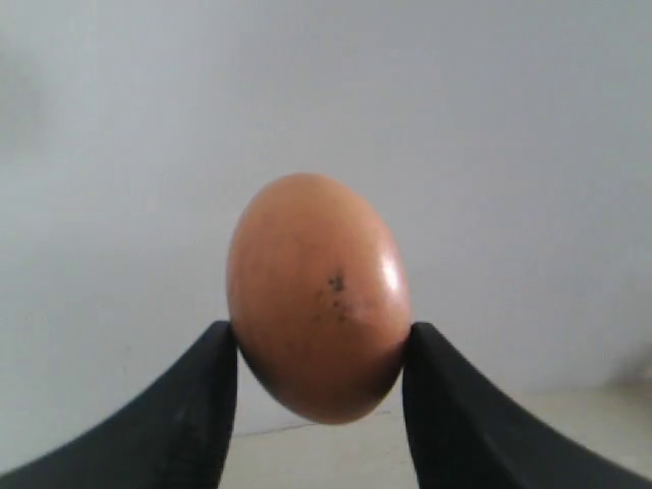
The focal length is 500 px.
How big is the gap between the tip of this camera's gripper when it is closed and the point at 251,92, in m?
0.216

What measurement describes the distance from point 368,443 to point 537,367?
538 millimetres

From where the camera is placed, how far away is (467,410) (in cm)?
8.1

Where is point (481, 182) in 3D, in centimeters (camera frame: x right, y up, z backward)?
(12.2, 3.2, -39.2)

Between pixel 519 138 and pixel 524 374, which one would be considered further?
pixel 524 374

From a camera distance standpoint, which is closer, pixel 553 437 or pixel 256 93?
pixel 553 437

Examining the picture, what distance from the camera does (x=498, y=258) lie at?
1.458 feet

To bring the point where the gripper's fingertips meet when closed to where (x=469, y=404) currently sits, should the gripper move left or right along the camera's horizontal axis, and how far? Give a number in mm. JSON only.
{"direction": "right", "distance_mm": 24}

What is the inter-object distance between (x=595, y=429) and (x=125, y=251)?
50.0 centimetres

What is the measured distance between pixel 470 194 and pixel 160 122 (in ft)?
0.770

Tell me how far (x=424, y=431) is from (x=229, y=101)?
0.788 feet

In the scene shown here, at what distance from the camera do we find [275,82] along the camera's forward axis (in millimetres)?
303

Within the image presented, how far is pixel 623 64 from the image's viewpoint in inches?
15.29

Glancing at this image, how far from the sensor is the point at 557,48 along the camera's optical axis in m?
0.362

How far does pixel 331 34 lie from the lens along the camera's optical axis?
0.991ft

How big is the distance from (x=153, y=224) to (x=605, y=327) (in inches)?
19.38

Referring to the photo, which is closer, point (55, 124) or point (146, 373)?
point (55, 124)

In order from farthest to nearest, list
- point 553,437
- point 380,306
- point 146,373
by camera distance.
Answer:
point 146,373, point 380,306, point 553,437

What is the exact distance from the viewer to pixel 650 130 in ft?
1.432

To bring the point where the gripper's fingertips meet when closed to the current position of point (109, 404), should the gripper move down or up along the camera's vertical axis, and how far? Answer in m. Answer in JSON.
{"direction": "down", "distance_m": 0.096}

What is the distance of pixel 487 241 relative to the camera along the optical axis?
0.428 meters

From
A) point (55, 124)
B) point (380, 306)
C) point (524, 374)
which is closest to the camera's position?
point (380, 306)

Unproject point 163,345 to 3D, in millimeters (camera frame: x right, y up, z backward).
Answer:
(-112, -85, -353)

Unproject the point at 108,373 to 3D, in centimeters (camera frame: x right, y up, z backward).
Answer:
(-14.7, -10.2, -34.6)

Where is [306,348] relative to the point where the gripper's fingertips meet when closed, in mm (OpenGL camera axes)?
(-3, 7, 19)

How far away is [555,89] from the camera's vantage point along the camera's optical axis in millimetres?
379

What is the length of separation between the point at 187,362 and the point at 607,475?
0.071 meters
